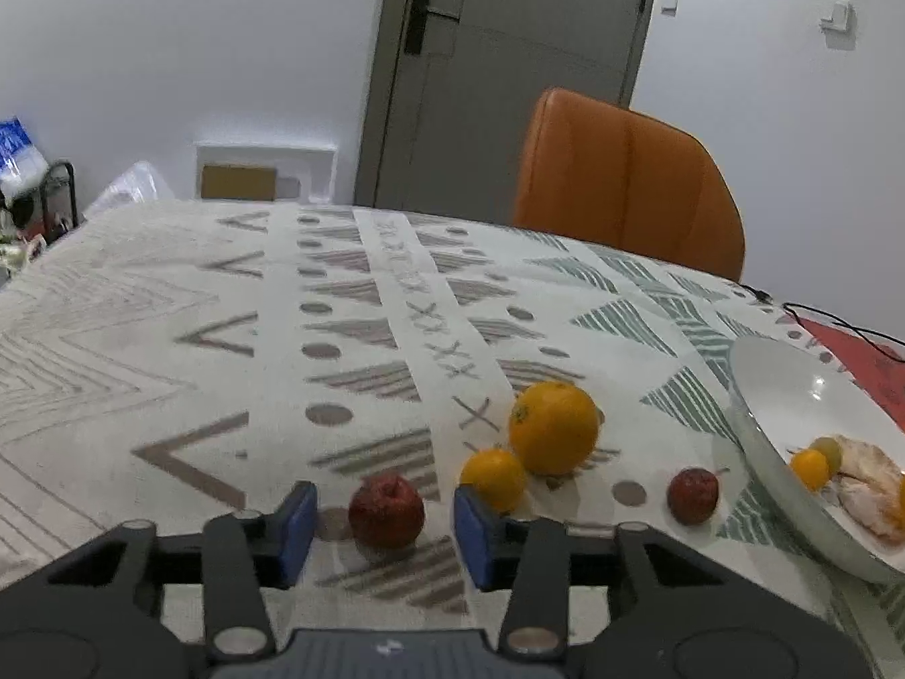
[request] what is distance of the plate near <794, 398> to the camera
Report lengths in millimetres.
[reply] approximately 258 millimetres
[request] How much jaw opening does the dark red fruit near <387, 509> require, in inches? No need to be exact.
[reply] approximately 1 inch
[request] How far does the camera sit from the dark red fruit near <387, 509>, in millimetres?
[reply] approximately 152 millimetres
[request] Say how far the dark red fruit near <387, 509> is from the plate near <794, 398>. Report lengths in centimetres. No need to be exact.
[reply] approximately 30 centimetres
